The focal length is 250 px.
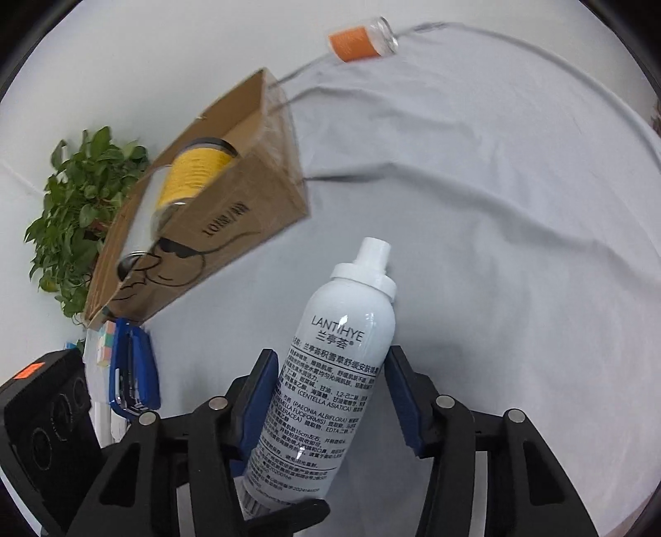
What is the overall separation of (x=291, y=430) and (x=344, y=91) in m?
0.447

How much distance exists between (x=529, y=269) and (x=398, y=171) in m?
0.153

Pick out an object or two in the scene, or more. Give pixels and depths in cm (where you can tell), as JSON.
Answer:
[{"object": "cardboard box", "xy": [230, 207], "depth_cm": 20.3}, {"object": "yellow-labelled jar", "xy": [194, 177]}, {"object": "small orange-labelled clear jar", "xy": [362, 39]}]

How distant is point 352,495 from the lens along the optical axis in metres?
0.138

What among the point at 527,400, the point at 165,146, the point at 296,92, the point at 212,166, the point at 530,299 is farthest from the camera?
the point at 165,146

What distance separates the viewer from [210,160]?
0.234 m

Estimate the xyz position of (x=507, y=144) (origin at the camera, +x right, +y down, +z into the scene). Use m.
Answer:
(0.183, -0.148, 0.185)

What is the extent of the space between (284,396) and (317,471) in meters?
0.041

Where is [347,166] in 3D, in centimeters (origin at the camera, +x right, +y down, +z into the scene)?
(1.7, -12.8, 24.8)

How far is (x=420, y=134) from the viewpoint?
0.235 metres

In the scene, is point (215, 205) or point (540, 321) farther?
point (215, 205)

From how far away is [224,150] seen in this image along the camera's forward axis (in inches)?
9.87

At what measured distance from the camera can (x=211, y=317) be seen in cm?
26.8

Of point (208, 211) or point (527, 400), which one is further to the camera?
point (208, 211)

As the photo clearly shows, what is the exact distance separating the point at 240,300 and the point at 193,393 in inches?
4.81

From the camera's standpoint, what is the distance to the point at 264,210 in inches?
8.70

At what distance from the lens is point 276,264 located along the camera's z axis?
0.824 feet

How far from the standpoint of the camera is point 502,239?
16.4cm
